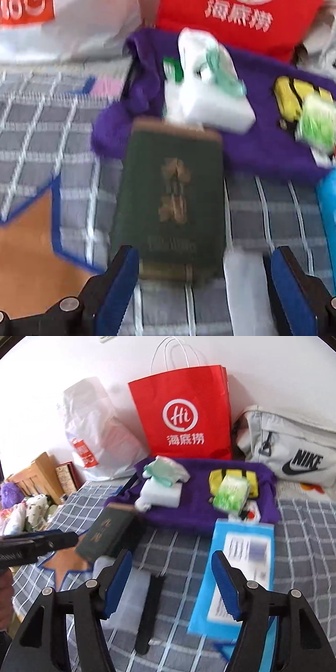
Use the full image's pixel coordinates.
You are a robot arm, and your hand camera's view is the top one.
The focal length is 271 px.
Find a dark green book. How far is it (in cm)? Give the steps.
Position in the image: (171, 202)
Edges: (117, 194), (224, 210)
Span in pixels = sqrt((224 - 117)^2 + (210 - 194)^2) = 108 px
Physical span ≈ 7.7 cm
Distance = focal length * physical span / span in pixels = 271 * 7.7 / 108 = 19.3 cm
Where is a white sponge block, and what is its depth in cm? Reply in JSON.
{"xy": [215, 106], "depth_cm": 27.9}
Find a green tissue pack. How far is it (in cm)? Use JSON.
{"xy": [318, 121], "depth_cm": 32.7}
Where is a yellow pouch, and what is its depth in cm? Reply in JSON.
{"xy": [292, 92], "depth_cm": 36.4}
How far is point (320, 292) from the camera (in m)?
0.080
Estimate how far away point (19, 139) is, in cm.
23.7
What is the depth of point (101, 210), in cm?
22.7
